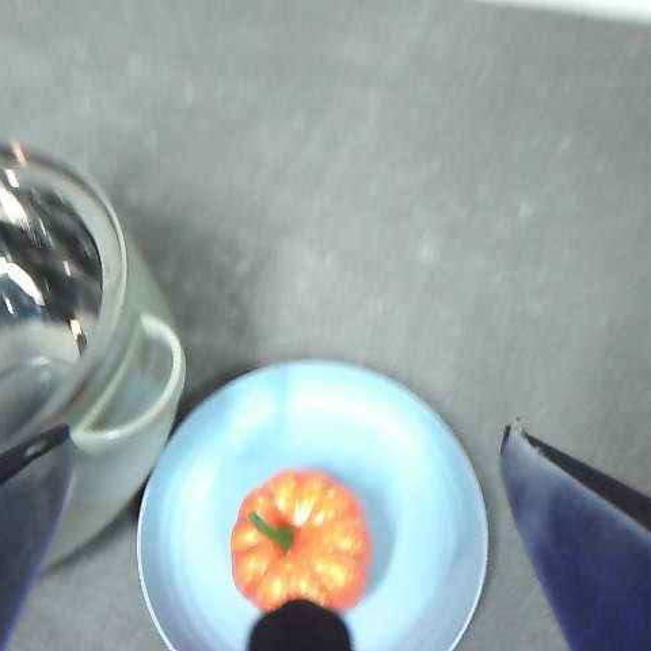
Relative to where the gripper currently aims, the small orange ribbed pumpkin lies 6 millimeters to the right and 147 millimeters down.
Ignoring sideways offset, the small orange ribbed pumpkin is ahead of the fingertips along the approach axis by 138 millimeters.
